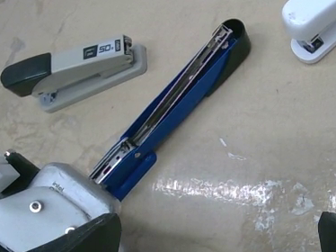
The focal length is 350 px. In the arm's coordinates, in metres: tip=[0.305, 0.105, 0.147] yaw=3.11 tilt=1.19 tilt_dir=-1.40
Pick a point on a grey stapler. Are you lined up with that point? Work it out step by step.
Grey stapler: pixel (75, 65)
Spot straight below the gripper: (298, 244)
Error right in the picture: about -0.196 m
Error up in the picture: about 0.176 m
Picture right, in the arm's axes = (cos(yaw), sin(yaw)) = (cos(3.11), sin(3.11)) = (-1.000, 0.032)
Picture up, in the arm's axes = (-sin(yaw), cos(yaw)) = (-0.032, -1.000)
Move = error right * picture right + error up * picture up = -0.196 * (-1.000, 0.032) + 0.176 * (-0.032, -1.000) = (0.190, -0.182) m
Goal = tip + move = (0.305, 0.105) + (0.190, -0.182) = (0.495, -0.077) m
Length of the move = sqrt(0.190^2 + (-0.182)^2) = 0.263 m
Lined up (within 0.02 m)? 0.263 >= 0.02, so no
